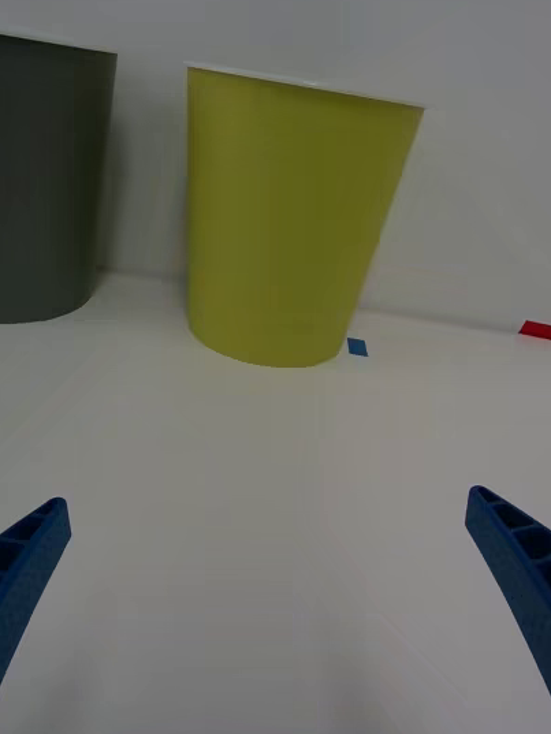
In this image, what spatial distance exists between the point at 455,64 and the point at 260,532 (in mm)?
478

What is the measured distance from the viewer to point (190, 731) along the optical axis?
21.1 centimetres

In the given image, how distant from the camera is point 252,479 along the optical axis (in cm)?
34.6

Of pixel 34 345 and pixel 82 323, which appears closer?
pixel 34 345

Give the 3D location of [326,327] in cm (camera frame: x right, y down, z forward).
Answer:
(4.5, -3.6, 47.8)

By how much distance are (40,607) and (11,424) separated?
0.480 feet

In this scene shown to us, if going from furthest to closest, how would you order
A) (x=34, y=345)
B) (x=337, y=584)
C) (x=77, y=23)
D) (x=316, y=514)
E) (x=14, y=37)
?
(x=77, y=23)
(x=34, y=345)
(x=14, y=37)
(x=316, y=514)
(x=337, y=584)

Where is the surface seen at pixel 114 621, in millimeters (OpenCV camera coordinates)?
(-74, 116, 245)

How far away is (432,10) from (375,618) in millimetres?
519

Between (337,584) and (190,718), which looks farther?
(337,584)

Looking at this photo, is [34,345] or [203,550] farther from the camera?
[34,345]

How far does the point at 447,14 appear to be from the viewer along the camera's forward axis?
0.49 m

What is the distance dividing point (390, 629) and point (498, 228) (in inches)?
18.82

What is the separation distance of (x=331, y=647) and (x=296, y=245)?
280 millimetres

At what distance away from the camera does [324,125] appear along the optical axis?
36.3cm

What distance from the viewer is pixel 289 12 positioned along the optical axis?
0.49m

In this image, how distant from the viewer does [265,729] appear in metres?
0.22

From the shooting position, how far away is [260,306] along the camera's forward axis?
0.45 meters

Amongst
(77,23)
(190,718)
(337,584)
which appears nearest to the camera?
(190,718)

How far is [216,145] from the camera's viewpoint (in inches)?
15.58

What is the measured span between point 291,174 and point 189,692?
1.057 ft

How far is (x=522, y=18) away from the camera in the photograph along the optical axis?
0.49m

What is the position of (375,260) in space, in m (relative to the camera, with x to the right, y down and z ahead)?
(0.115, -0.123, 0.617)
